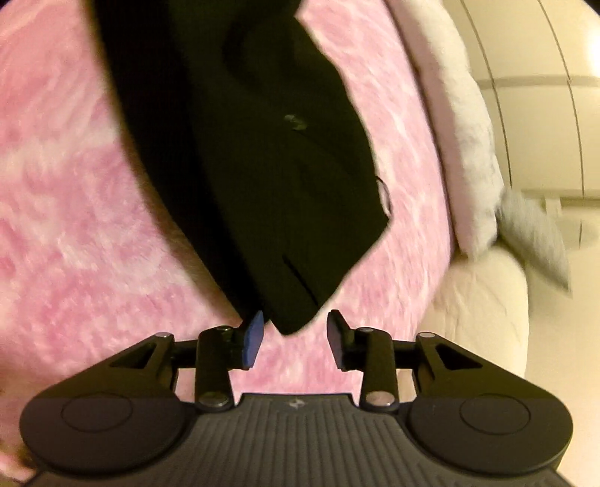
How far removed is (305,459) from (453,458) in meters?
0.028

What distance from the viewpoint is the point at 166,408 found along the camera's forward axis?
5.0 cm

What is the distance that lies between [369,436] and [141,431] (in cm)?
4.7

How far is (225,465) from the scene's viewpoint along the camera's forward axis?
0.037 metres

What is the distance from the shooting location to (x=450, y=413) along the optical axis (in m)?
0.049

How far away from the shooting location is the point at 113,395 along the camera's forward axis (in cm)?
4.9

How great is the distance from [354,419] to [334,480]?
0.69 inches

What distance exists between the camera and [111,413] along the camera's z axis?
4.3cm

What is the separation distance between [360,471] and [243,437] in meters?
0.023

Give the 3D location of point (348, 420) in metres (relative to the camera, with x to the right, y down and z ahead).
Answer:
(0.009, 0.035, 0.051)

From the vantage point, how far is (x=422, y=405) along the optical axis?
0.174 feet

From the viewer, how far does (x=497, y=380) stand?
0.056 metres

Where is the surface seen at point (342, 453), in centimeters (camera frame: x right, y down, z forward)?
(0.7, 3.7, 4.2)

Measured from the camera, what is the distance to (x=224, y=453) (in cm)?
4.0

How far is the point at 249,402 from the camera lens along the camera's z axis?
0.185ft

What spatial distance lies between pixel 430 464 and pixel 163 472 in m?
0.048

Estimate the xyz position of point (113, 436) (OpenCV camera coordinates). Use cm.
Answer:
(-3.9, 3.7, 3.7)

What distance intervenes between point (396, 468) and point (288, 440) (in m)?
0.022
